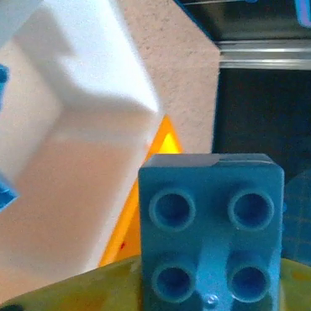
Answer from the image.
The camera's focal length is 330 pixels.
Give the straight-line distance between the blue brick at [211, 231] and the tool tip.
0.025 m
